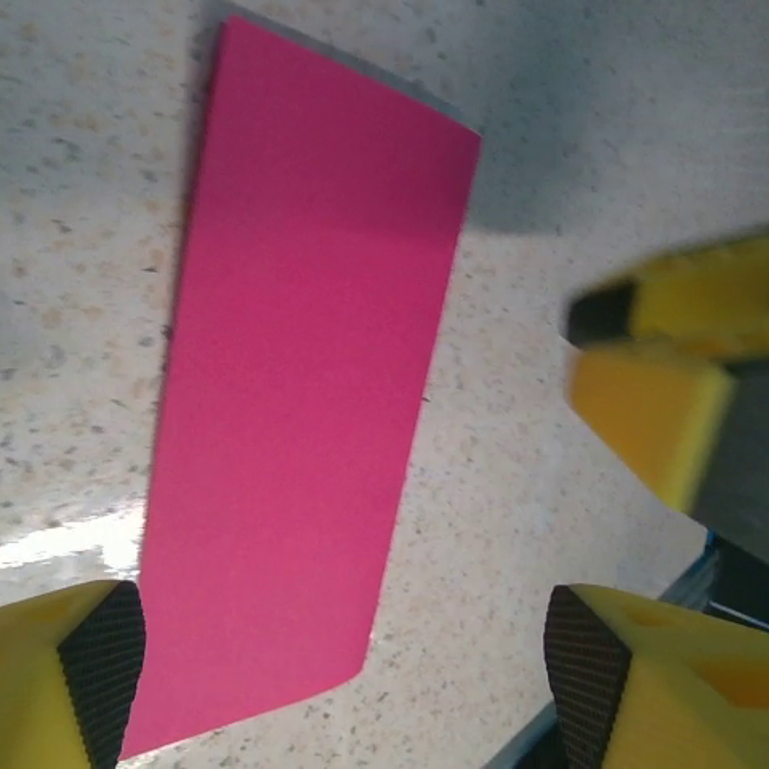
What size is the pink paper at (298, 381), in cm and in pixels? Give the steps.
True size: about 19.8 cm
Edges: (239, 718), (354, 72)
Size in the image = sqrt((354 - 239)^2 + (718 - 72)^2) = 656 px
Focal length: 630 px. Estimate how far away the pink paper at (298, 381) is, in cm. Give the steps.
Distance from the camera = focal length * true size / size in the image = 630 * 19.8 / 656 = 19.0 cm
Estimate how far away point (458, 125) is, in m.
0.207
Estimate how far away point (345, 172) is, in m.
0.178
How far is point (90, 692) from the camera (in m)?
0.076
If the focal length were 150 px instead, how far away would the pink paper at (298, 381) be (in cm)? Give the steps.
Distance from the camera = focal length * true size / size in the image = 150 * 19.8 / 656 = 4.5 cm
